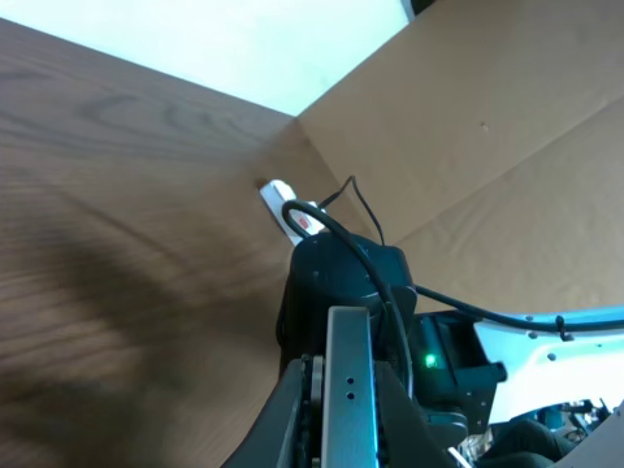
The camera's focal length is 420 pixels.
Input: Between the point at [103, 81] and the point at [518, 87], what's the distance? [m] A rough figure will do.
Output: approx 0.81 m
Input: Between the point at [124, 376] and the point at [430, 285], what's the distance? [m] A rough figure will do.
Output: approx 0.82 m
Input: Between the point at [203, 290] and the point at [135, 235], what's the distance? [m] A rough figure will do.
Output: approx 0.08 m
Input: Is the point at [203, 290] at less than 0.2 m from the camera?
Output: No
